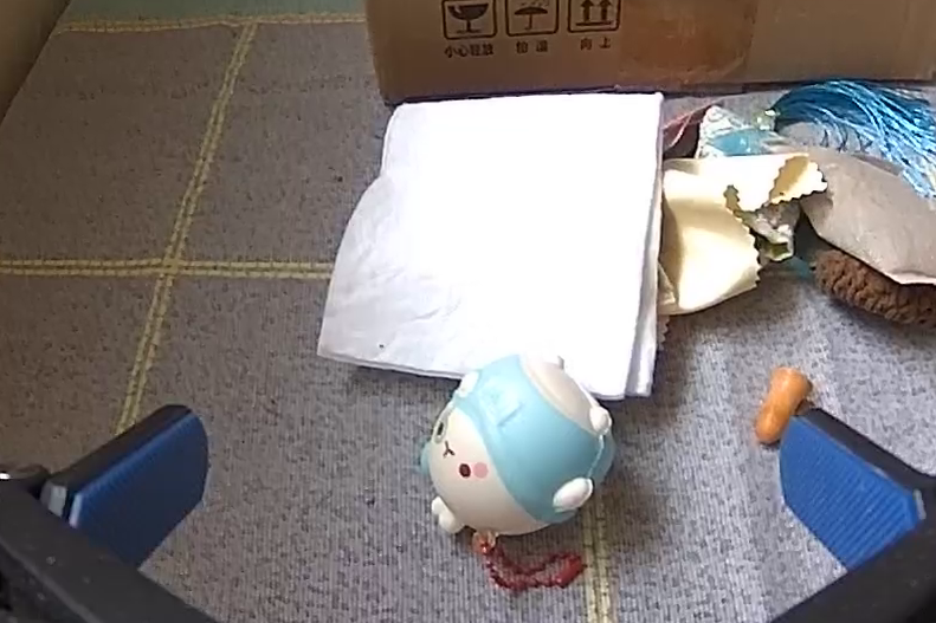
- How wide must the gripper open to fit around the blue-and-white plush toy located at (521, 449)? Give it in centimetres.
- 5.1 cm
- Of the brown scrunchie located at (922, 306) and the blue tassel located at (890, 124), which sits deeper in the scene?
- The blue tassel
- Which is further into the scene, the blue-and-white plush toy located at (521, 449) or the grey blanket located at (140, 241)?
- The grey blanket
